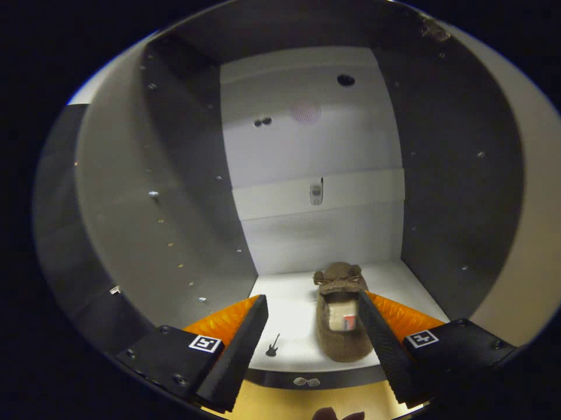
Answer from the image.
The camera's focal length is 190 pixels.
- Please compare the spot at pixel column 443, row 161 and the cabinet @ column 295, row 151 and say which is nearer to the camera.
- The spot at pixel column 443, row 161
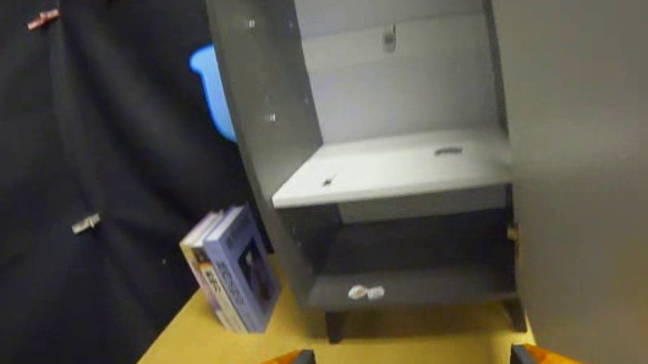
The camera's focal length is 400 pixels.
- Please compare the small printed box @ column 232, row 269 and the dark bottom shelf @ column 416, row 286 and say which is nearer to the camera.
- The dark bottom shelf
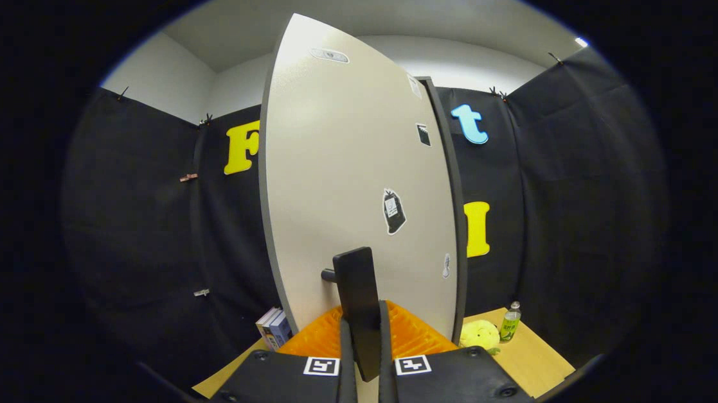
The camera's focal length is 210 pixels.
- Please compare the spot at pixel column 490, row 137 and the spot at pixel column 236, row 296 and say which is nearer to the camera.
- The spot at pixel column 236, row 296
